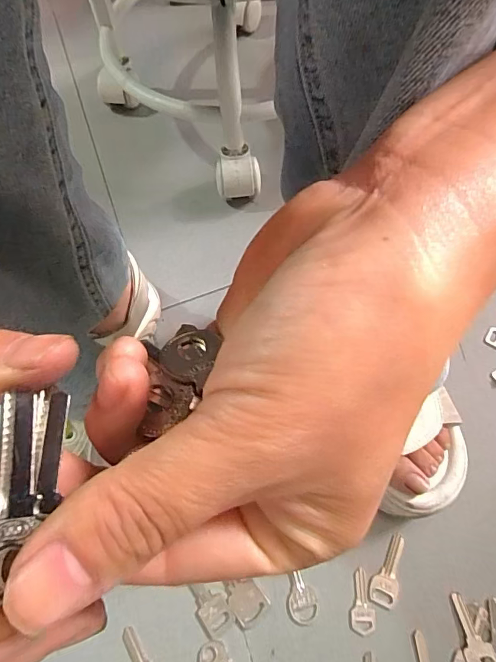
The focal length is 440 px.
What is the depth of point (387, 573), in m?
0.336
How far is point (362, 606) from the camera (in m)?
0.328
